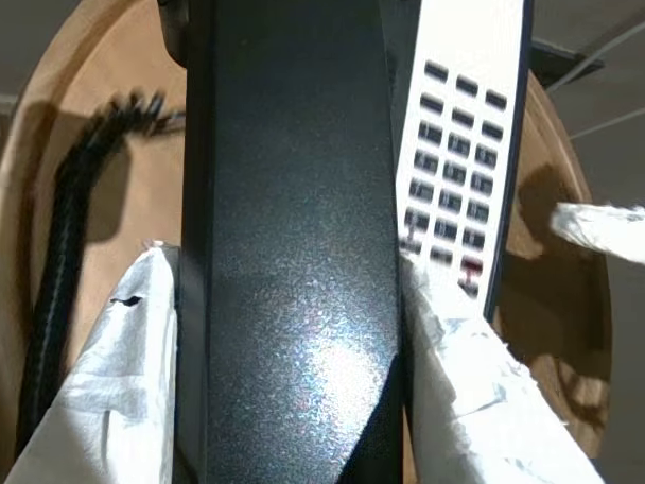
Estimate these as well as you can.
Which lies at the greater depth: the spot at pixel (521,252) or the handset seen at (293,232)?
the spot at pixel (521,252)
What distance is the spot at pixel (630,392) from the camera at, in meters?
1.084 m
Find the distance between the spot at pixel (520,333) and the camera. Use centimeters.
46.6 cm
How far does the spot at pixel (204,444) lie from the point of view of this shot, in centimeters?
8.7 cm
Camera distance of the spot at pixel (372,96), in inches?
4.4 in
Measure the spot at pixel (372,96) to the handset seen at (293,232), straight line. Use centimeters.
2.6 cm
